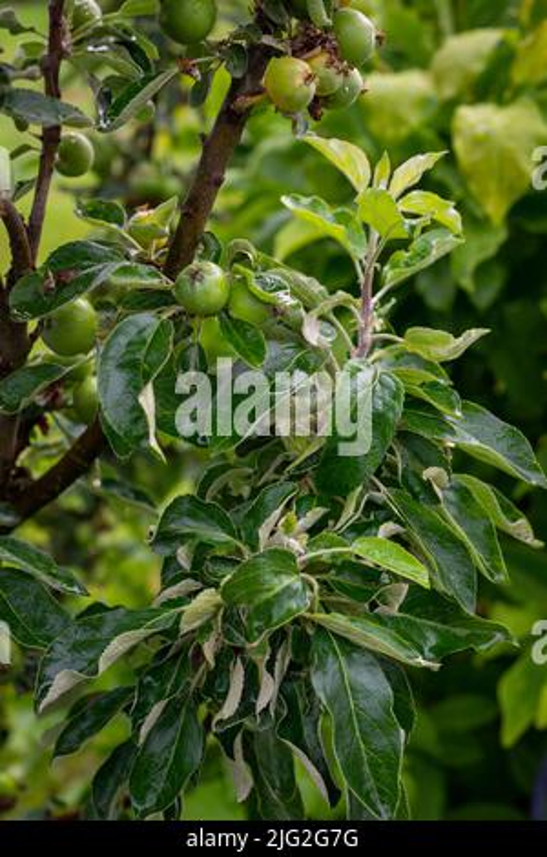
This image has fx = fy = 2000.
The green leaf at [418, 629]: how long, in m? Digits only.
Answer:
0.098
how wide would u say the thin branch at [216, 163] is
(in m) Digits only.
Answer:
0.013
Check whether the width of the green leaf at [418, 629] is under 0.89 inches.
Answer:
No.
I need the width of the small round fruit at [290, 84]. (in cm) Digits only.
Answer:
2.7
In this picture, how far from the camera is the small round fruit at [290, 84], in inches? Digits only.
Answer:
36.7
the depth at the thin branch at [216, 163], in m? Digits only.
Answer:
0.988
